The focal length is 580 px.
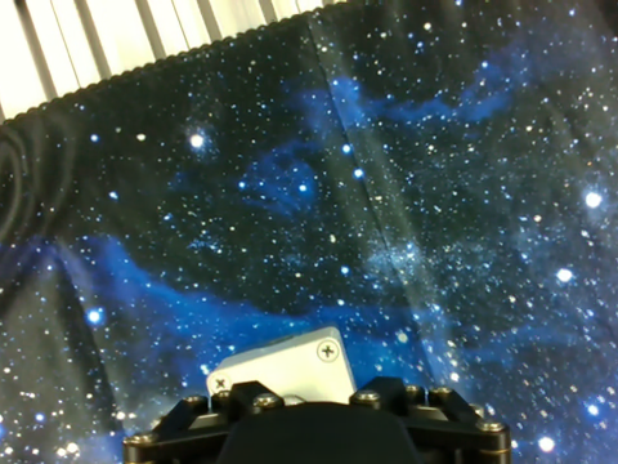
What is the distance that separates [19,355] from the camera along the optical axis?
40.0 centimetres

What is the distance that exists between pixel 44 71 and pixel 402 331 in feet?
0.991

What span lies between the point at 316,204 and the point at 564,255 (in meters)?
0.169

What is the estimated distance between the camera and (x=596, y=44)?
0.386 m

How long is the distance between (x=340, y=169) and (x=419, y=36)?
4.06 inches

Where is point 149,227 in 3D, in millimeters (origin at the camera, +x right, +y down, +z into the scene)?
(-108, -3, 398)

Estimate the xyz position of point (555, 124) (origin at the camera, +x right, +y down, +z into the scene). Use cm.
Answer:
(16.4, -7.2, 38.7)

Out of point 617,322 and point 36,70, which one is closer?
point 617,322

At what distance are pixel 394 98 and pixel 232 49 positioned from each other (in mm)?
115

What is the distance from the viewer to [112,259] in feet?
1.307

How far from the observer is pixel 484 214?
387 mm

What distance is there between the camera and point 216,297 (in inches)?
15.54

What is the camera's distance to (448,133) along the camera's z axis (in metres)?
0.390

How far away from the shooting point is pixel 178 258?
0.396m

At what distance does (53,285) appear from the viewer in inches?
15.73

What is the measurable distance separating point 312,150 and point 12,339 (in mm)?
241

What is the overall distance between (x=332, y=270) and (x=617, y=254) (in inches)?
7.42

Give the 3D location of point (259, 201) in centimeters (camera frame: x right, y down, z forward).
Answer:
(-3.4, -2.1, 39.5)

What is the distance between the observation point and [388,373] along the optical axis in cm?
38.9
